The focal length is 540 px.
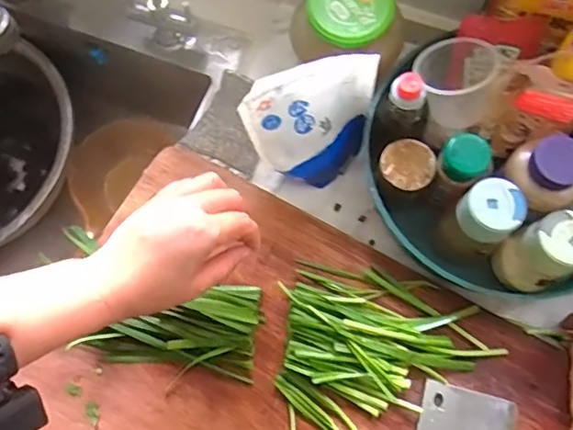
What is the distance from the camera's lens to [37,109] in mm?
857

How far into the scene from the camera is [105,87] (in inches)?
31.87

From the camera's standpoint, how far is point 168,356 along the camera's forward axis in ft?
1.742

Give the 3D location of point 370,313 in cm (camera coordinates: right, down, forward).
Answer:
(8.2, 9.6, 52.9)

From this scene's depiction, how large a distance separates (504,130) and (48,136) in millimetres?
663

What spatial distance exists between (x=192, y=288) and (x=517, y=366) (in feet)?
1.073

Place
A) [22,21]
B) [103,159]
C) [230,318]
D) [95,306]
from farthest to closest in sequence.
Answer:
[103,159], [22,21], [230,318], [95,306]

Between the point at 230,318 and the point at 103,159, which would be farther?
the point at 103,159

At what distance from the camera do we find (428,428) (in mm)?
510

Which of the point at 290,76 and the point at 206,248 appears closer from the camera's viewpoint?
the point at 206,248

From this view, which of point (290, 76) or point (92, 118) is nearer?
point (290, 76)

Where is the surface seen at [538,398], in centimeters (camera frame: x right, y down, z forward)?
(24.0, 17.5, 51.8)

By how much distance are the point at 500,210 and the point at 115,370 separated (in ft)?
1.288

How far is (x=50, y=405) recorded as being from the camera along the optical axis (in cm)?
54.0

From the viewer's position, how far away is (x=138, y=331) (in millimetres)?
531

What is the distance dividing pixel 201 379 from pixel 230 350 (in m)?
0.046

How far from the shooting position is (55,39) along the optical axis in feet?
2.433

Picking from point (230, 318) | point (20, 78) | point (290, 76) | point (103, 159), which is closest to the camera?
point (290, 76)

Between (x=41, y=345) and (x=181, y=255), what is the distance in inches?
4.37

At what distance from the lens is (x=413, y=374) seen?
0.526 m

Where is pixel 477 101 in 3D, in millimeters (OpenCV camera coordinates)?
(189, -112, 537)

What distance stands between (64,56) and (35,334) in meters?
0.525

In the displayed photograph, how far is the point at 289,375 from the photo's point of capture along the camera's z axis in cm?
51.9
